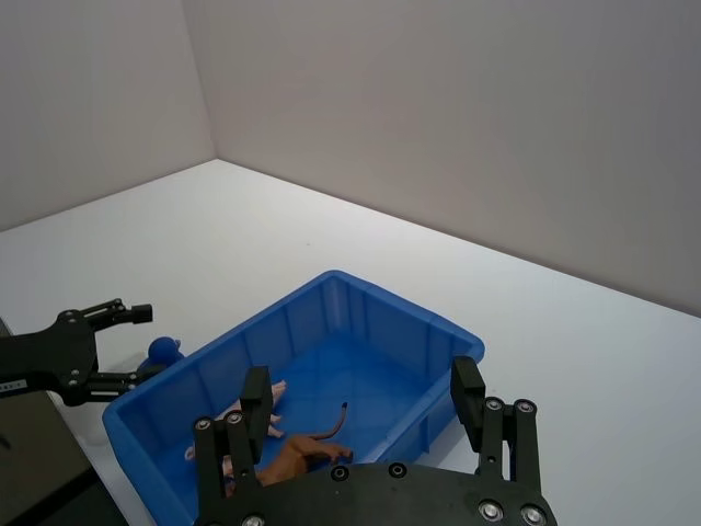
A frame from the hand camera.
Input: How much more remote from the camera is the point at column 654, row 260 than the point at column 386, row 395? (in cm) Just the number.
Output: 6.6
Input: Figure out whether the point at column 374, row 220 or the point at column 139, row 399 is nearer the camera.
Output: point at column 139, row 399
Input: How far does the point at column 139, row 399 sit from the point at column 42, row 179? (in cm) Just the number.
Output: 63.2
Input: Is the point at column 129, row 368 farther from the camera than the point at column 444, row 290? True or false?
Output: False.
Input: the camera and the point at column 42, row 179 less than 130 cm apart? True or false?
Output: True.
